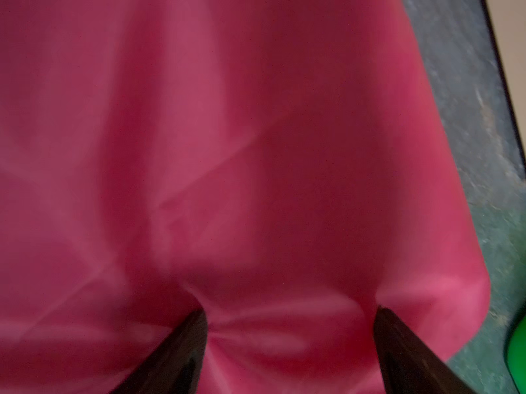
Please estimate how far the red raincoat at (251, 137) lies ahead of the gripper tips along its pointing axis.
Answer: approx. 33 mm
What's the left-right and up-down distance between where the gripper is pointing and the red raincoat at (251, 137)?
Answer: left 17 mm and up 66 mm
